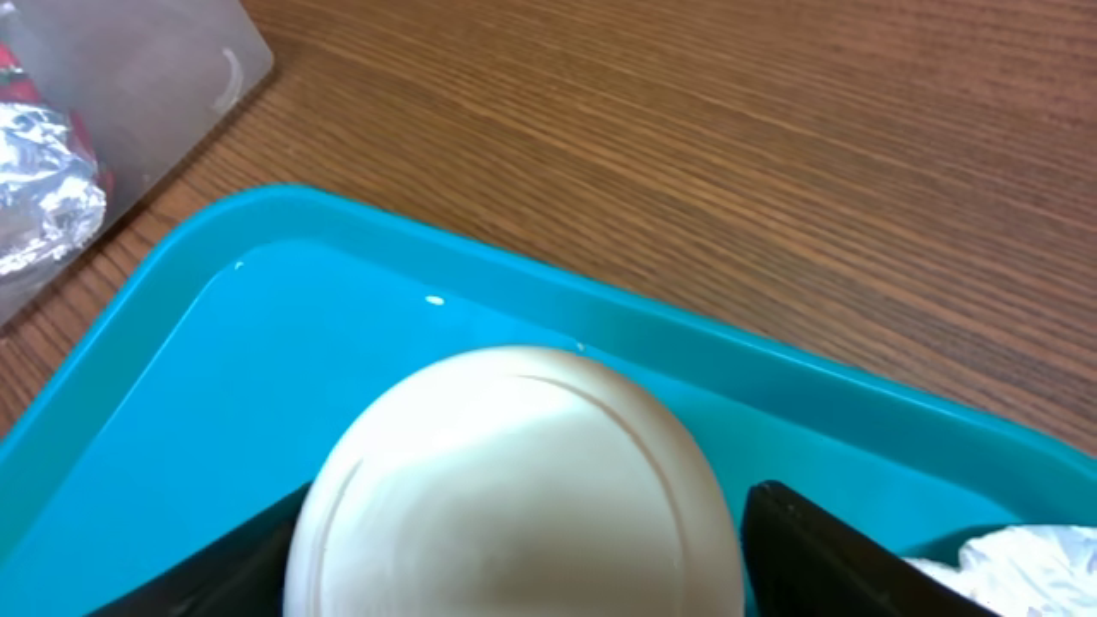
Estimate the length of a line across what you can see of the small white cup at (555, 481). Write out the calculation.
True span ≈ 5.2 cm
Endpoints: (316, 481), (715, 481)
Span in the image = 715 − 316 = 399 px
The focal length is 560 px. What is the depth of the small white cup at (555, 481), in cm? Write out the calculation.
Distance from the camera = focal length × true span / span in the image = 560 × 5.2 / 399 = 7.3 cm
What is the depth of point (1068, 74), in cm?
17.4
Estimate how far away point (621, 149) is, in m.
0.195
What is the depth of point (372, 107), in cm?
22.9
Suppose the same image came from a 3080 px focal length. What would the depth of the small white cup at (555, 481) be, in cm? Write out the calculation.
Distance from the camera = focal length × true span / span in the image = 3080 × 5.2 / 399 = 40.1 cm
